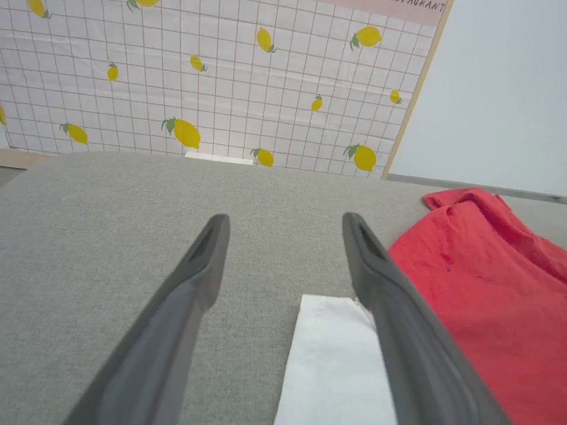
nearer item, point (564,218) vs point (15,159):
point (564,218)
nearer item, point (502,353) vs point (72,15):
point (502,353)
nearer item, point (546,374) vs point (439,342):
point (439,342)
point (491,115) depth (from camera):
111.3 centimeters
